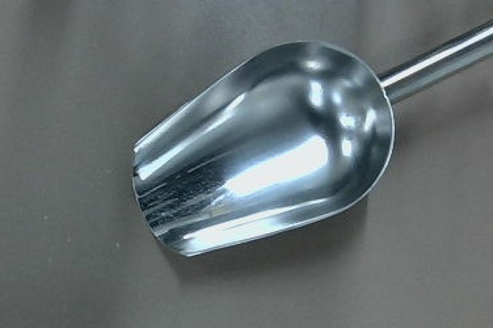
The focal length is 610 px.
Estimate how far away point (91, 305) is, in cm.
34.2
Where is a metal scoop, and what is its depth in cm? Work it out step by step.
Location: (268, 155)
Edge pixels: (315, 43), (366, 196)
Apparent span = sqrt((366 - 315)^2 + (196 - 43)^2) = 161 px
Actual span ≈ 8.8 cm
Distance = focal length * actual span / apparent span = 610 * 8.8 / 161 = 33.3 cm
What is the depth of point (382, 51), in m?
0.381
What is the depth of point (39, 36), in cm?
36.3
